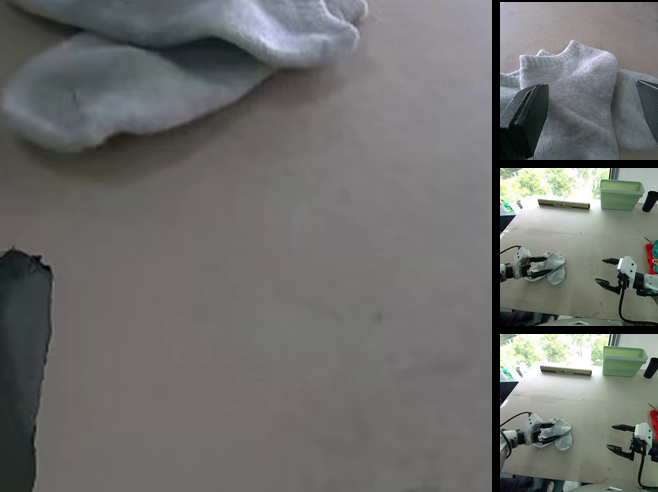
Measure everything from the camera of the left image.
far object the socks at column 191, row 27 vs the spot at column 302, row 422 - The socks at column 191, row 27
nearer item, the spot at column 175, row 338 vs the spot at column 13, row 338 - The spot at column 13, row 338
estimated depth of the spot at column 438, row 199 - 26.2 centimetres
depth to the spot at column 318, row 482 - 19.7 centimetres
